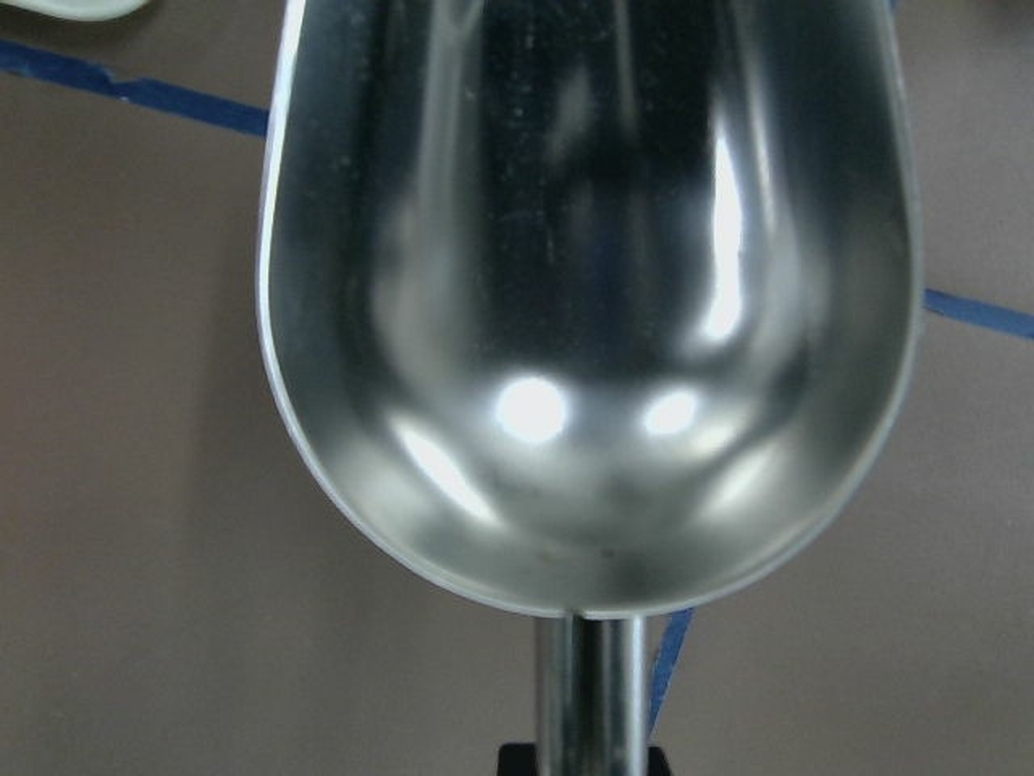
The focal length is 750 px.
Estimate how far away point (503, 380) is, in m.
0.13
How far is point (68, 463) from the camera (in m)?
0.29
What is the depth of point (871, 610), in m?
0.34
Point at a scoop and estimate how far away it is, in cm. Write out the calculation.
Position in the image: (590, 283)
Edges: (273, 388), (903, 388)
Apparent span = 903 − 273 = 630 px
Actual span ≈ 10.6 cm
Depth = focal length × actual span / apparent span = 750 × 10.6 / 630 = 12.6 cm
